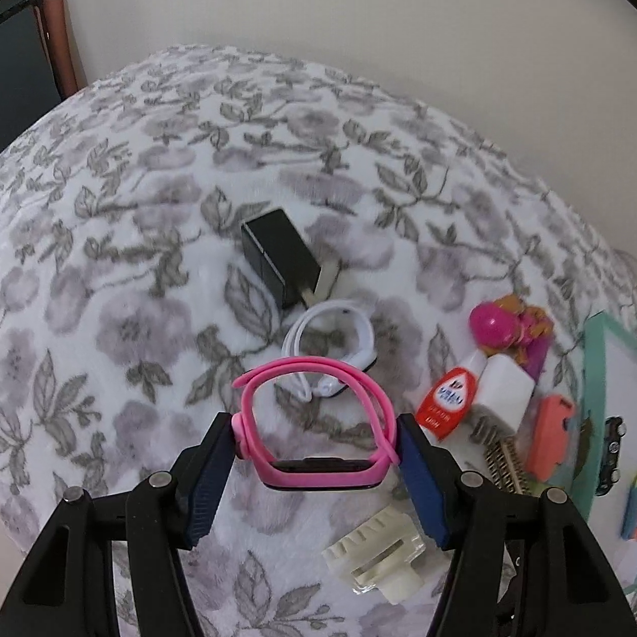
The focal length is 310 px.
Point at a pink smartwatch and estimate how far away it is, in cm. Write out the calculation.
Location: (309, 472)
Edge pixels: (314, 356), (316, 489)
Size in the image = √((316 - 314)² + (489 - 356)²) = 133 px
Actual size ≈ 4.8 cm
Distance from the camera = focal length · actual size / size in the image = 310 · 4.8 / 133 = 11.2 cm
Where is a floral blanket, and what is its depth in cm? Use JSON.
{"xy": [98, 308], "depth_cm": 19.0}
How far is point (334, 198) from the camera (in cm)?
24.3
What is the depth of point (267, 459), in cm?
10.7
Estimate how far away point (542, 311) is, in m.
0.209
